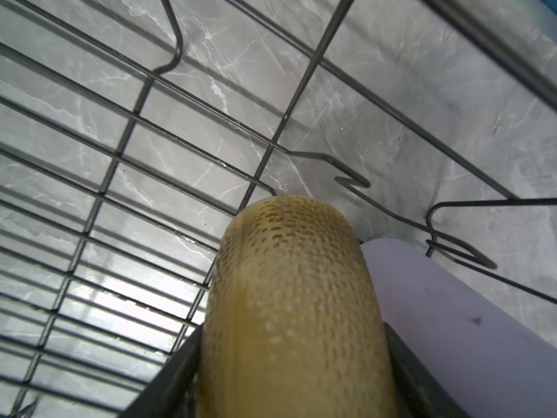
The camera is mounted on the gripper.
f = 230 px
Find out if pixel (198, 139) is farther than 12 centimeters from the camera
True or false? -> true
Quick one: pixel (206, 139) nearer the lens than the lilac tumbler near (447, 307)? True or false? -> false
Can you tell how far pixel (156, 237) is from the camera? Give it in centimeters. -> 17.6 centimeters
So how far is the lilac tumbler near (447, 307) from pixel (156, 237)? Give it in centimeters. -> 18.1 centimeters
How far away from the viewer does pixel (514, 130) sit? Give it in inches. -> 7.6 inches
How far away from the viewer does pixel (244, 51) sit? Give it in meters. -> 0.161 meters
